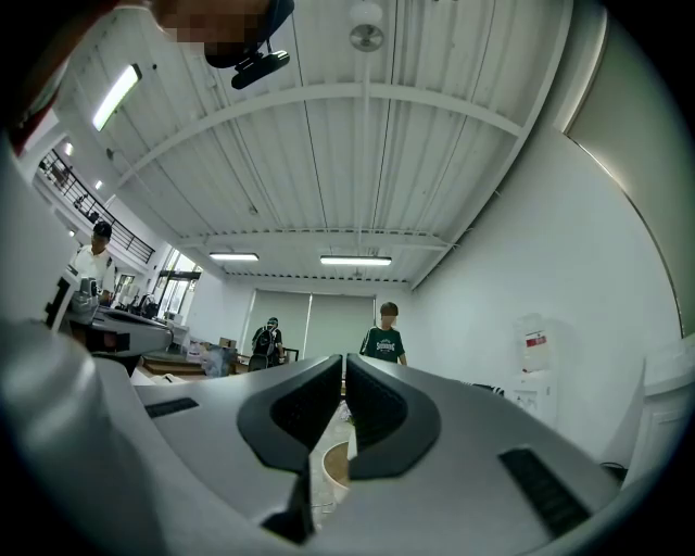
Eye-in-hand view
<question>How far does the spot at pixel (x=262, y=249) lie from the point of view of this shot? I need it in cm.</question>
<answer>302.4 centimeters</answer>
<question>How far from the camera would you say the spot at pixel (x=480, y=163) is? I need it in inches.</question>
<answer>49.8 inches</answer>
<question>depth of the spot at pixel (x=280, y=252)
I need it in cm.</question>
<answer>311.6 centimeters</answer>
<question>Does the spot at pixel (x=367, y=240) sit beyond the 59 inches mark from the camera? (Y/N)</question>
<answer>Y</answer>
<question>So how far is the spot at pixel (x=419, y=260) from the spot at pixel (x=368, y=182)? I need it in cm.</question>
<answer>195.4 centimeters</answer>
